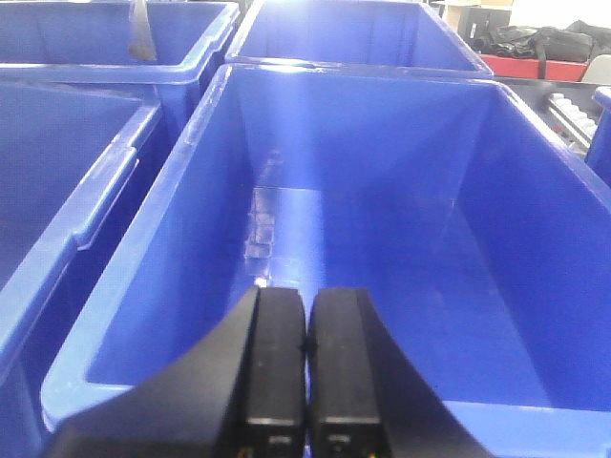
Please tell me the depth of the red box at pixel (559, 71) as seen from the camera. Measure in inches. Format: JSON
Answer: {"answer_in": 68.2}
